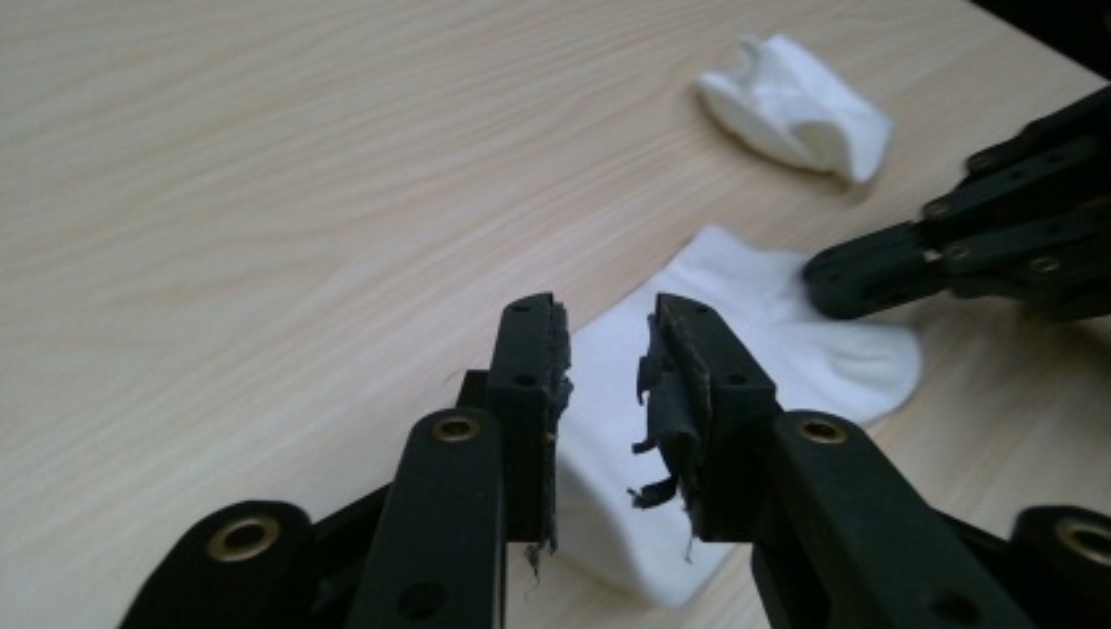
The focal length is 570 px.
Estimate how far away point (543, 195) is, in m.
0.231
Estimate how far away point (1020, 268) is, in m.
0.171
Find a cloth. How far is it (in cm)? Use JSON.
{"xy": [782, 100], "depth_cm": 26.0}
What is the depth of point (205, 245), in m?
0.189
